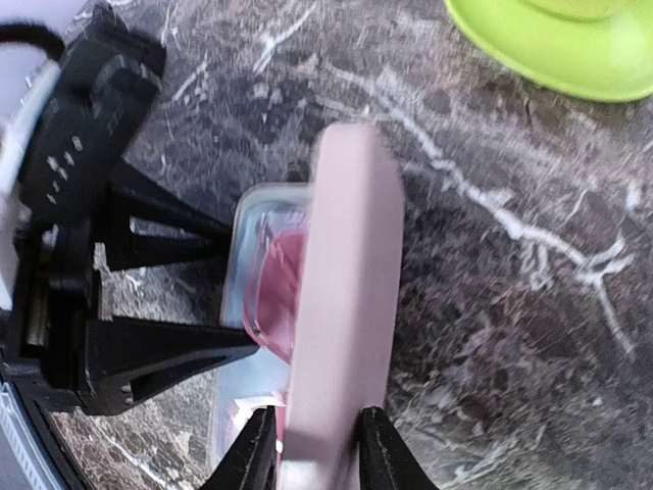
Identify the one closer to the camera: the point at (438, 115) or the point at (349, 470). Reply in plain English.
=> Measured from the camera, the closer of the point at (438, 115) and the point at (349, 470) is the point at (349, 470).
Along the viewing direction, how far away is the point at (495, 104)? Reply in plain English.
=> The camera's distance to the point at (495, 104) comes out to 156 millimetres.
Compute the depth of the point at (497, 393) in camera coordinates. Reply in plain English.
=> Along the camera's viewing axis, the point at (497, 393) is 132 millimetres out.
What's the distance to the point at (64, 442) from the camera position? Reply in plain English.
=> From the viewpoint of this photo, the point at (64, 442) is 220 millimetres away.
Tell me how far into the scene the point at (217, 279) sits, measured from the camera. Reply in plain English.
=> Measured from the camera, the point at (217, 279) is 191 millimetres away.
